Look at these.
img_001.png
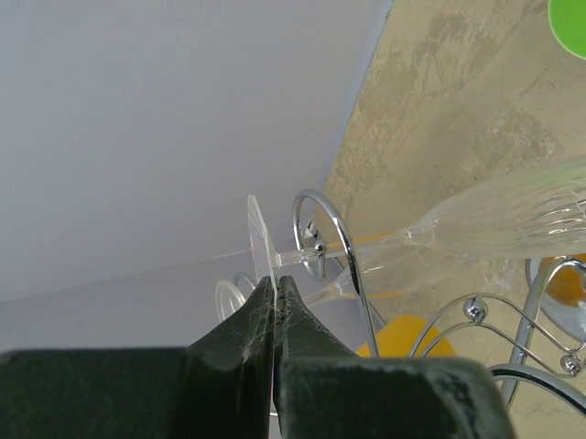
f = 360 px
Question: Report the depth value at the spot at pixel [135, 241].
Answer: About 0.60 m.

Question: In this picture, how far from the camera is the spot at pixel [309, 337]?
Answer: About 0.08 m.

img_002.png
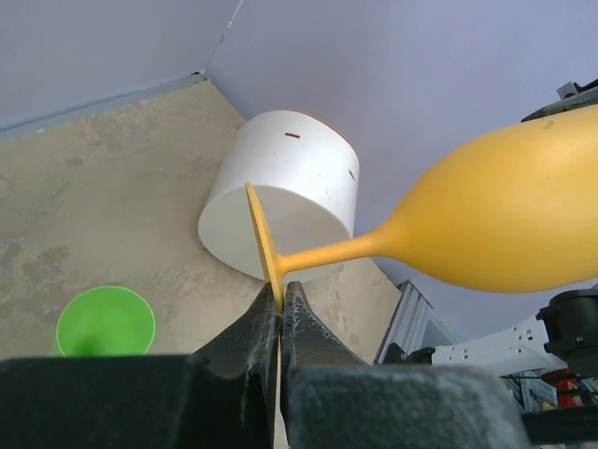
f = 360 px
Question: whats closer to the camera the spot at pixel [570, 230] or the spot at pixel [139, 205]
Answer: The spot at pixel [570, 230].

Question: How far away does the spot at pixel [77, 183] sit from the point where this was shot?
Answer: About 0.56 m.

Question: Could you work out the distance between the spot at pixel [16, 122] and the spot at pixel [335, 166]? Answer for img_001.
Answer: About 0.48 m.

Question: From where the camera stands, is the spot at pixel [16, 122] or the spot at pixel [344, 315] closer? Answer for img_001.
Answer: The spot at pixel [16, 122].

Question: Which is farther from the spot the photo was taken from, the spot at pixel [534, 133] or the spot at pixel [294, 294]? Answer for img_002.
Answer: The spot at pixel [534, 133].

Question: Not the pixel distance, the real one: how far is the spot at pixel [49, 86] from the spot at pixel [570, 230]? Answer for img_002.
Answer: About 0.68 m.

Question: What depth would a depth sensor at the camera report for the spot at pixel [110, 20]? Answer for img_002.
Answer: About 0.54 m.

